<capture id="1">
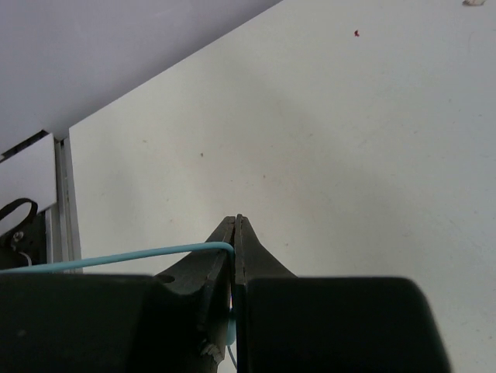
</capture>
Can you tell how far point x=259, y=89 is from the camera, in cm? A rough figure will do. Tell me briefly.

It's 47 centimeters away.

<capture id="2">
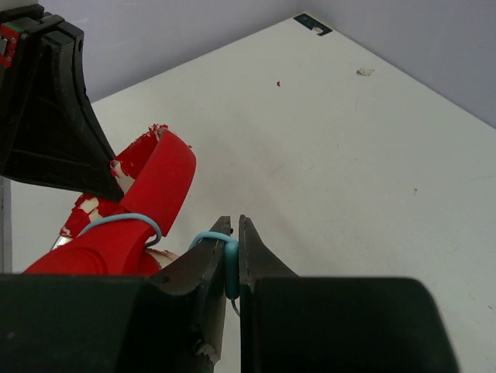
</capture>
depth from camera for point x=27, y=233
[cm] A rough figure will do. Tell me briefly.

About 46 centimeters from the camera.

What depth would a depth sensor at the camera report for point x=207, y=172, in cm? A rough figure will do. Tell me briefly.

Its depth is about 47 centimeters.

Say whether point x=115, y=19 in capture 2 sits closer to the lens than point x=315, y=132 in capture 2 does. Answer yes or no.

no

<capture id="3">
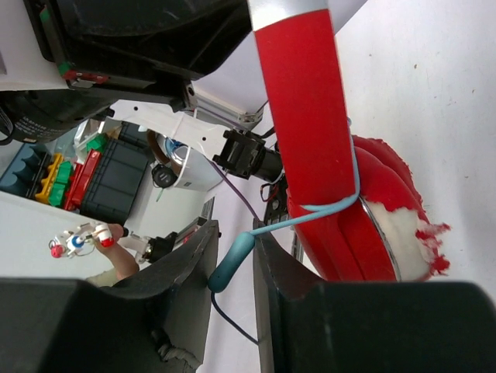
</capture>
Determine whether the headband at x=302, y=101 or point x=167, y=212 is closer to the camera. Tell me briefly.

The headband at x=302, y=101 is closest.

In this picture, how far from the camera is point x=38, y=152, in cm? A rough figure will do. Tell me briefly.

Close to 230 centimeters.

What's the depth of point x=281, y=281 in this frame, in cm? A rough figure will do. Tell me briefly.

It's about 8 centimeters away.

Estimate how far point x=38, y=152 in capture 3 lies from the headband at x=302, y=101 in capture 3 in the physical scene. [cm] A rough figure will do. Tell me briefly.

I'd say 275 centimeters.

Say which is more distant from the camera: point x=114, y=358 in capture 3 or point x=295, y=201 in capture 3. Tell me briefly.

Point x=295, y=201 in capture 3, by depth.

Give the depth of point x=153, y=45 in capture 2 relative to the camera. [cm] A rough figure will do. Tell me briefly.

Somewhere near 63 centimeters.

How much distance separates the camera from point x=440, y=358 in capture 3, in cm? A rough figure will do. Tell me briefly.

Looks like 3 centimeters.

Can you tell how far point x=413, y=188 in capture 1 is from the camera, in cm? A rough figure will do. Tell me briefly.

Close to 31 centimeters.

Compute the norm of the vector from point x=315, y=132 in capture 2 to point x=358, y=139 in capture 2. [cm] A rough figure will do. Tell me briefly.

I'd say 7 centimeters.

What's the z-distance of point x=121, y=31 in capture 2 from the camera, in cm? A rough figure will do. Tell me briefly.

Maybe 59 centimeters.

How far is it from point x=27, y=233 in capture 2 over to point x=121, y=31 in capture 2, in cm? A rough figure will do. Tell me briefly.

40 centimeters or so.

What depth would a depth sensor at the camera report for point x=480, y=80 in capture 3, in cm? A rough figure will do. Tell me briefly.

Close to 30 centimeters.

